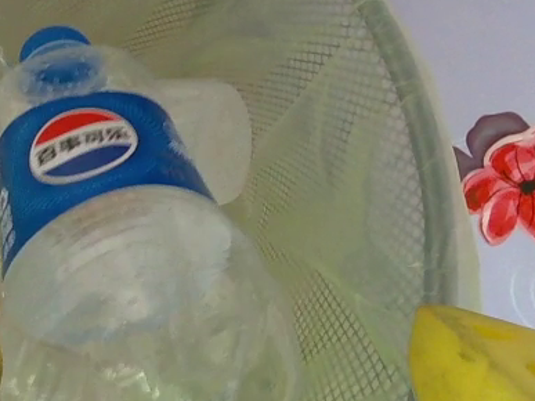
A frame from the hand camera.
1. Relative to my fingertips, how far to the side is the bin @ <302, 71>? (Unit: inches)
1.3 in to the right or so.
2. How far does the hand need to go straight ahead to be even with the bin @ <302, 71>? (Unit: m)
Approx. 0.101 m.
